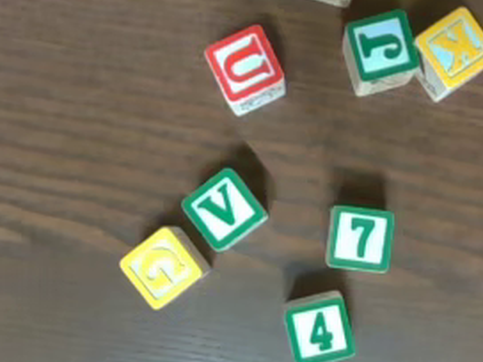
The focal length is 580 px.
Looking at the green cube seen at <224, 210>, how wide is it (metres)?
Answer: 0.03 m, roughly.
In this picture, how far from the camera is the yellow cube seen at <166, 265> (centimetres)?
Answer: That's 28 cm.
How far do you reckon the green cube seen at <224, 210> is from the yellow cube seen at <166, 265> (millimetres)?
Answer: Just about 39 mm.
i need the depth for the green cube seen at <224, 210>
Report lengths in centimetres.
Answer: Somewhere near 28 cm.
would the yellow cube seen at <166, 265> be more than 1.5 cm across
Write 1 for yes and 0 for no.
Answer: 1
